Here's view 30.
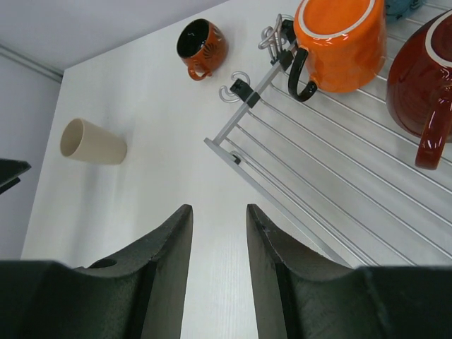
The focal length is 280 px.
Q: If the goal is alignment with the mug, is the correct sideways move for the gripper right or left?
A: right
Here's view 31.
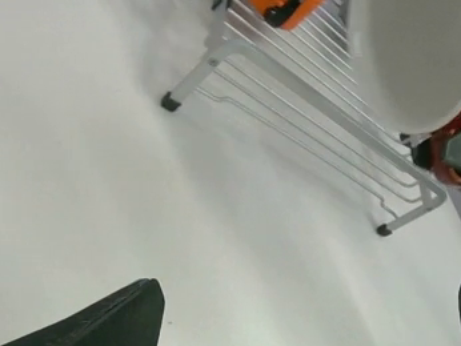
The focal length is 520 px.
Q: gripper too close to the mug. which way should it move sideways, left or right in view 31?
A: left
